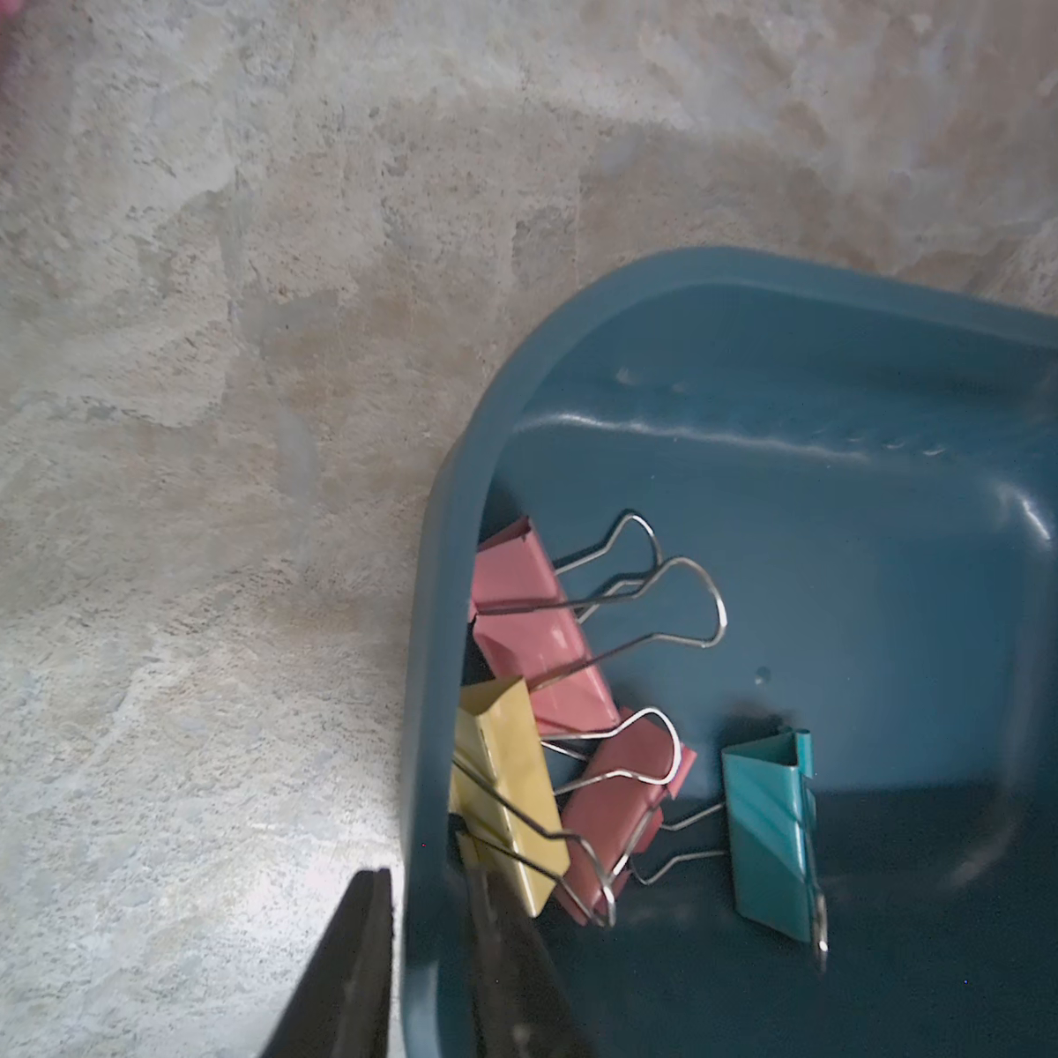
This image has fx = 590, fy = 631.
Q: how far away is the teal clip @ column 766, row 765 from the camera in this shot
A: It's roughly 165 mm from the lens.
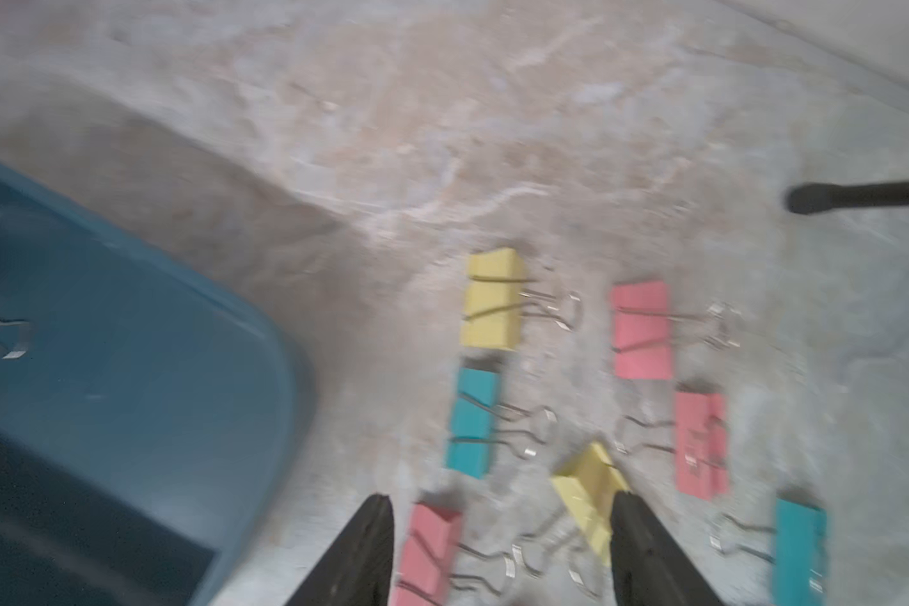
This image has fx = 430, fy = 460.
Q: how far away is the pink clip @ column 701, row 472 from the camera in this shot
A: It's roughly 229 mm from the lens.
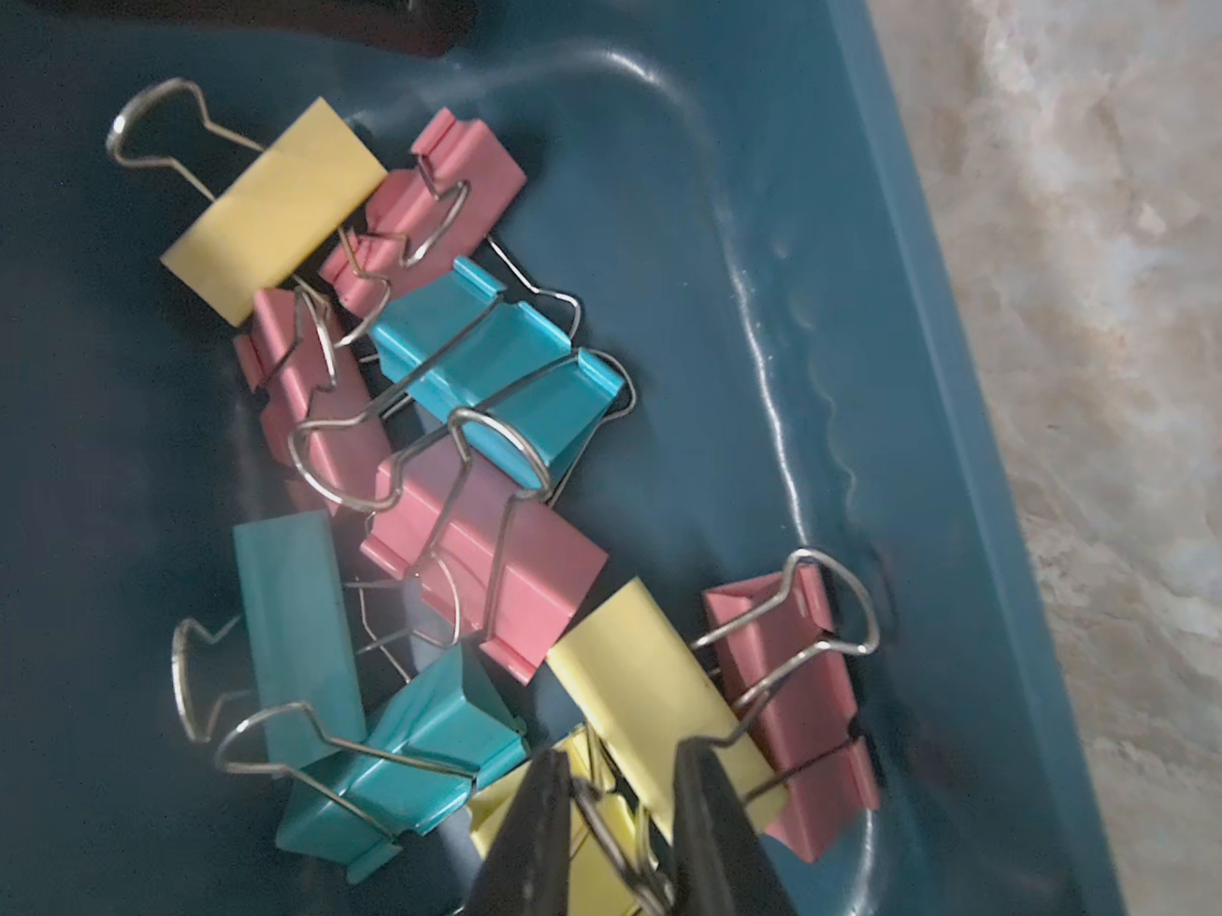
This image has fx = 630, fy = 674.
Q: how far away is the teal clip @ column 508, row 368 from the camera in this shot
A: It's roughly 146 mm from the lens.
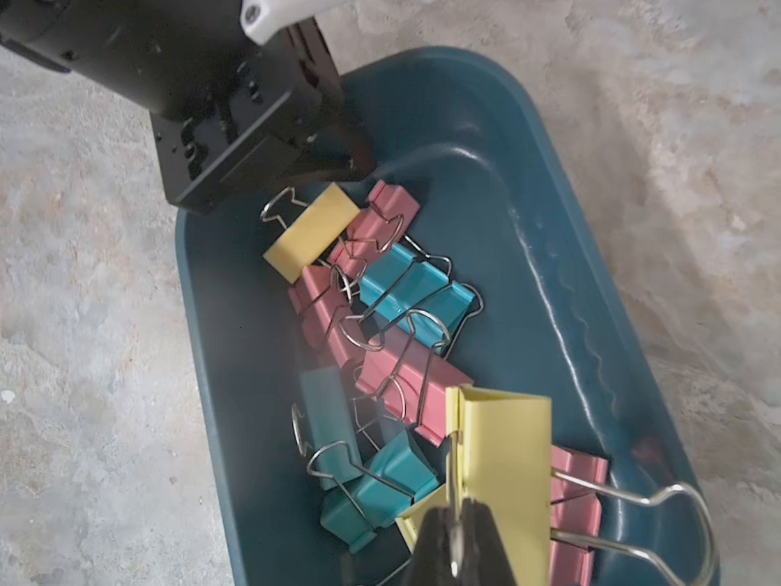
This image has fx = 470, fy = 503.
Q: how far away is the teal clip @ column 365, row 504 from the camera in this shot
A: It's roughly 217 mm from the lens.
